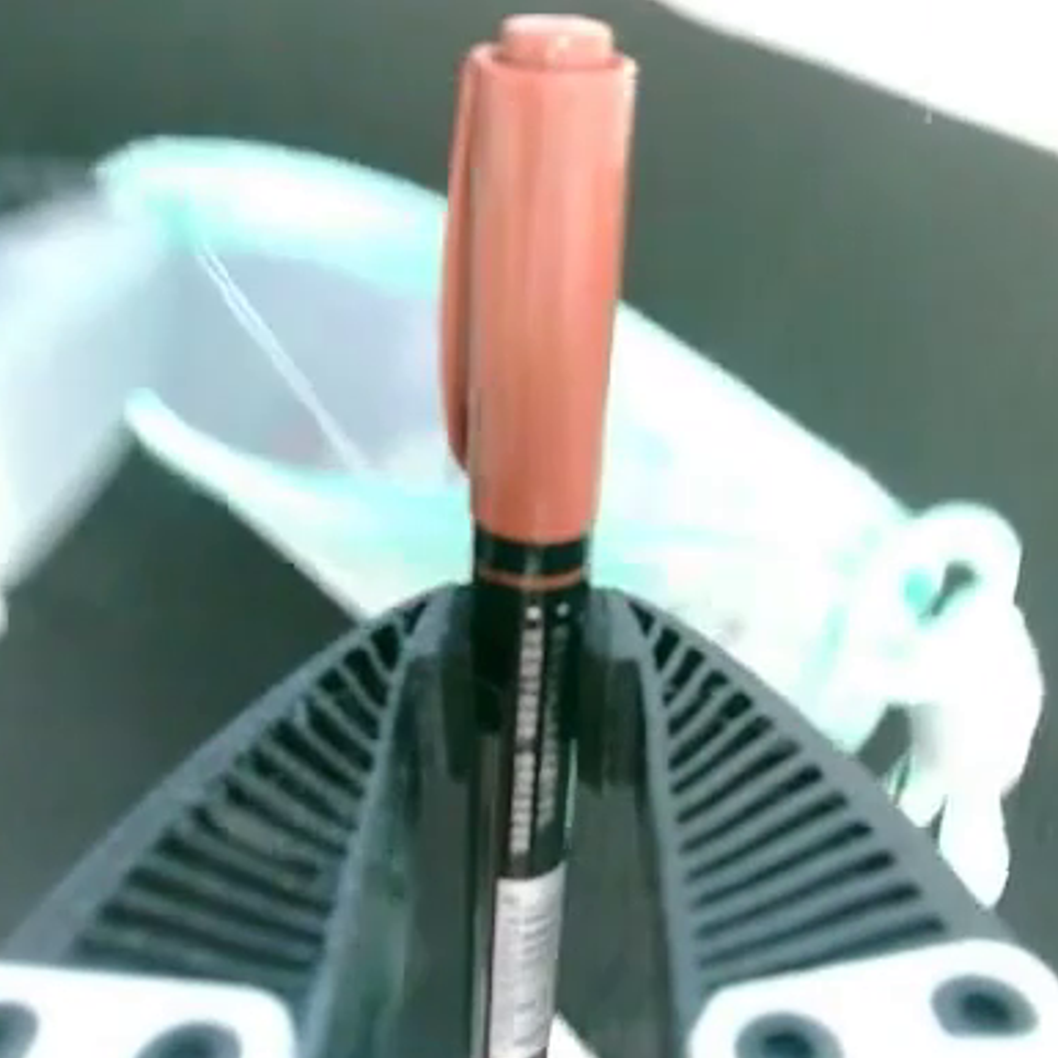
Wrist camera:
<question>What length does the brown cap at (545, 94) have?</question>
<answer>roughly 5.0 cm</answer>
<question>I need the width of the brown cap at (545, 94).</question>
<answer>roughly 1.7 cm</answer>
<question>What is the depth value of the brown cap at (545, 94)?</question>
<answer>roughly 10.5 cm</answer>
